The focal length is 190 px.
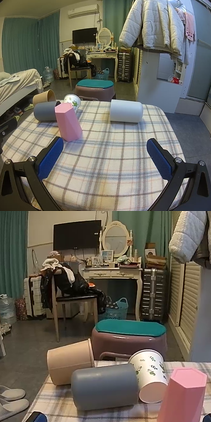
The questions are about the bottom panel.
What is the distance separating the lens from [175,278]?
85.15 inches

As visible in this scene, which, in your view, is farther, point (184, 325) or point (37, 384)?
point (184, 325)

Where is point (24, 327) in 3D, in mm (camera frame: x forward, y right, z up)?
(2474, -1127, -105)

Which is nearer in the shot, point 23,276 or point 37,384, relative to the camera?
point 37,384

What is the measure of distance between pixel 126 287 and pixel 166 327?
74.5 centimetres

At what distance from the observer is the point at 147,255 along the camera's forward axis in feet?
7.602

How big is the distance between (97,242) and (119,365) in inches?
102.93

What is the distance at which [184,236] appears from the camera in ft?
2.745

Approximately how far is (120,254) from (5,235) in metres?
2.219

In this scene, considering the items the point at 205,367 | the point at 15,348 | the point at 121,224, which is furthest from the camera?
the point at 121,224

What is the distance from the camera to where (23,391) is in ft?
3.508

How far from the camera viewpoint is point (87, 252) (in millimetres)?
2723

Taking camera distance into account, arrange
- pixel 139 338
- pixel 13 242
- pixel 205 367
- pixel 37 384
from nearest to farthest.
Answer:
pixel 205 367, pixel 139 338, pixel 37 384, pixel 13 242

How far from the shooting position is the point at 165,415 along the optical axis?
22.3cm

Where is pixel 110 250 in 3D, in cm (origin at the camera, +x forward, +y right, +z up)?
(258.1, 4.5, 94.9)

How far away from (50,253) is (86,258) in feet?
1.756

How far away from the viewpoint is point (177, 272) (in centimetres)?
202.9

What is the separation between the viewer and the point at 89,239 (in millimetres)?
2635

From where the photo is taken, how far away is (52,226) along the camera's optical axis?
8.900ft

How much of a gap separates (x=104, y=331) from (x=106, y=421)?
54.6 cm

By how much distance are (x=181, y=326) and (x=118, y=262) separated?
1146 mm

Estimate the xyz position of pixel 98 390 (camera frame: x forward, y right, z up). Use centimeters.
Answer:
(26.8, -1.2, -11.1)

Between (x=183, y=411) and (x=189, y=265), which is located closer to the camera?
(x=183, y=411)
